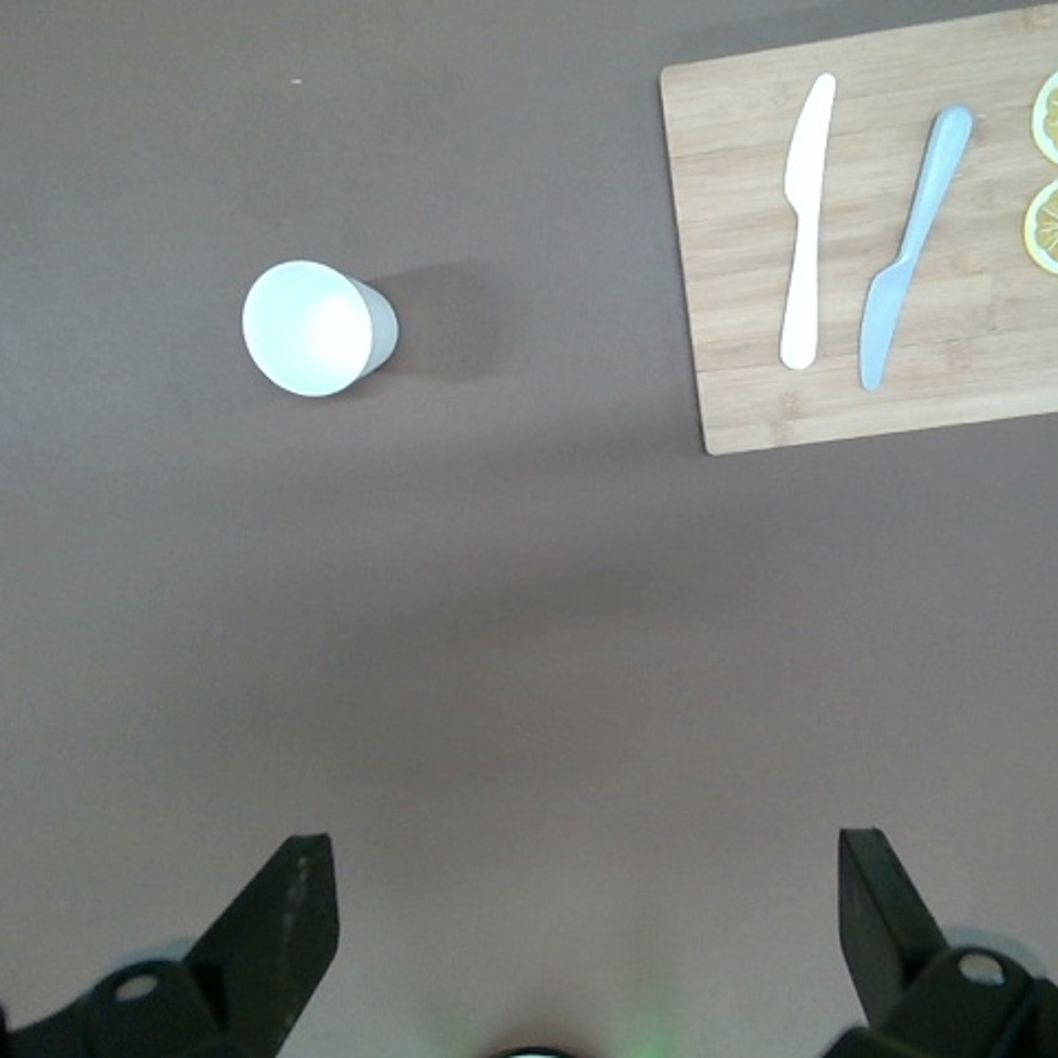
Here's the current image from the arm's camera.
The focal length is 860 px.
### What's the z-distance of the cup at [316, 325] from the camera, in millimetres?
499 millimetres

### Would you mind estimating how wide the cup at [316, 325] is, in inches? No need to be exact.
3 inches

